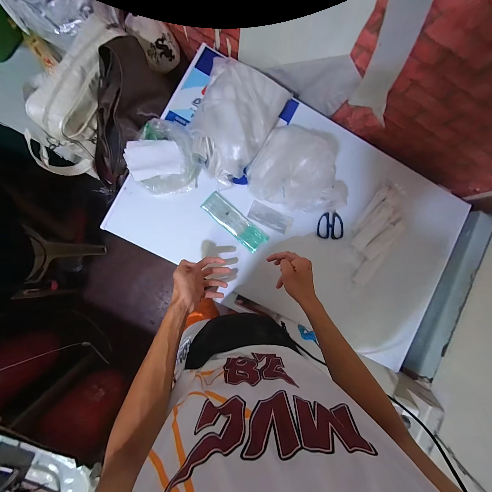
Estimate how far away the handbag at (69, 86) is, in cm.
54.1
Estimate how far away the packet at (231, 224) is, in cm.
58.3
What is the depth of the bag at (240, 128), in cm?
54.1
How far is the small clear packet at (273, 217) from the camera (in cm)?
60.0
